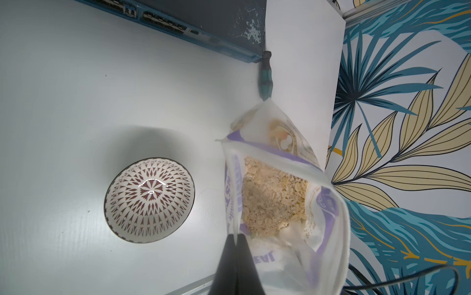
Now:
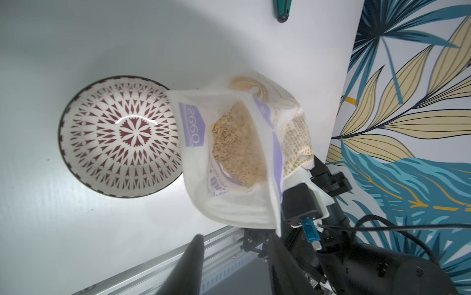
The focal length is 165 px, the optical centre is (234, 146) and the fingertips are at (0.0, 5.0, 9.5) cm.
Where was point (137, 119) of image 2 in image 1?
[153, 180]
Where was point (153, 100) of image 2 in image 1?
[166, 167]
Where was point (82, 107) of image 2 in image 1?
[121, 178]
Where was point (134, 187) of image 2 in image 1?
[146, 234]
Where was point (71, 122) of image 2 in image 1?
[113, 189]
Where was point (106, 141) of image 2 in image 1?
[130, 198]
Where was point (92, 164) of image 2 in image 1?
[120, 216]
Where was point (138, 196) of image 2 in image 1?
[149, 241]
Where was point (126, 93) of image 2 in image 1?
[149, 164]
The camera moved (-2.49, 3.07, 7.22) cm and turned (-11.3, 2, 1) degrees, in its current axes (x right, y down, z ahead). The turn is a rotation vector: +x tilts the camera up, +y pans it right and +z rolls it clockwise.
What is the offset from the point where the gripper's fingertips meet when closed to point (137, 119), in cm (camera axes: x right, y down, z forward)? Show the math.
In image 1: (153, 180)
Lens distortion: small, but non-square pixels can throw off triangulation
Estimated depth ~ 19.6 cm
Right of the camera = (x - centre x) * depth / focal length = (137 - 234) * 19.6 / 165 = -11.5 cm
Down from the camera = (y - centre y) * depth / focal length = (119 - 146) * 19.6 / 165 = -3.2 cm
Offset = (right, down, depth) - fingertips = (-11.5, -3.2, 19.6) - (0.0, 5.0, 9.5) = (-11.5, -8.2, 10.1) cm
Is that point where the fingertips would close? no
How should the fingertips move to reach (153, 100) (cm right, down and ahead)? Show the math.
In image 1: (166, 167)
Lens distortion: small, but non-square pixels can throw off triangulation
Estimated depth ~ 18.9 cm
Right of the camera ~ -9.4 cm
Down from the camera ~ -5.0 cm
Offset = (right, down, depth) - fingertips = (-9.4, -5.0, 18.9) - (0.0, 5.0, 9.5) = (-9.4, -10.0, 9.4) cm
Is that point where the fingertips would close? no
